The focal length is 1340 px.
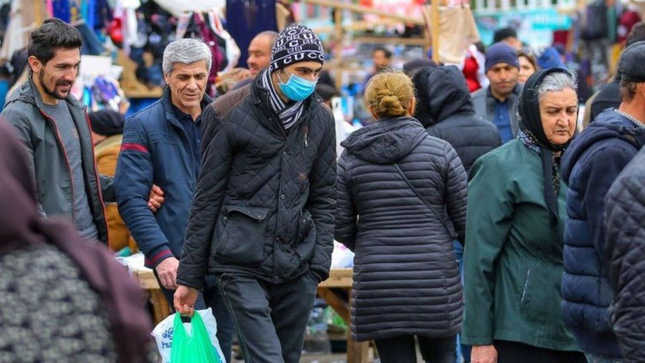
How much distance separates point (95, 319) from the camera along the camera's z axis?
9.29 feet

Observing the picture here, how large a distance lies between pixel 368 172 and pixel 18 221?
4126 millimetres

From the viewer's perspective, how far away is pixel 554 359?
223 inches

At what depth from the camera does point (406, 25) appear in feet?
69.2

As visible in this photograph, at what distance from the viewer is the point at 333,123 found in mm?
6391

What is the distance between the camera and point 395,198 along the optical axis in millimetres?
6664

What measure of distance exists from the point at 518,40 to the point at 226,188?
735 centimetres

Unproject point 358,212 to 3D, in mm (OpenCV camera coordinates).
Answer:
(185, 158, 6855)

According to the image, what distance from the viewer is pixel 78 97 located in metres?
11.6

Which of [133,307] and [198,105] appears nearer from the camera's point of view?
[133,307]

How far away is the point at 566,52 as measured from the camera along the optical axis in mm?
23094

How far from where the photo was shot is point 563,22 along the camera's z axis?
81.7 ft

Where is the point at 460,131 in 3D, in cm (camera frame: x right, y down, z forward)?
(86, -31, 834)

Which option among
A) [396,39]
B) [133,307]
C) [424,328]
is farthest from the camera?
[396,39]

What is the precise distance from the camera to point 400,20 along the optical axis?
15.3 meters

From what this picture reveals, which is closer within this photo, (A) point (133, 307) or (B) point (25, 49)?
(A) point (133, 307)

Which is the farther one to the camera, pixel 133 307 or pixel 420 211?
pixel 420 211

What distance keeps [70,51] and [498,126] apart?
4058 mm

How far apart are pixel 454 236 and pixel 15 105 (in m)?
2.27

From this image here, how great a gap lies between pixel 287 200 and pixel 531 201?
1.15 m

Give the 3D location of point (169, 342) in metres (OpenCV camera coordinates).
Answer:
(-0.74, 0.78, 6.51)

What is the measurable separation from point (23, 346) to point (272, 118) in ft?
11.2

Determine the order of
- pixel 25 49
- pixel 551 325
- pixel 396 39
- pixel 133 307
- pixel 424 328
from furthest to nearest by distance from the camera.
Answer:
pixel 396 39
pixel 25 49
pixel 424 328
pixel 551 325
pixel 133 307
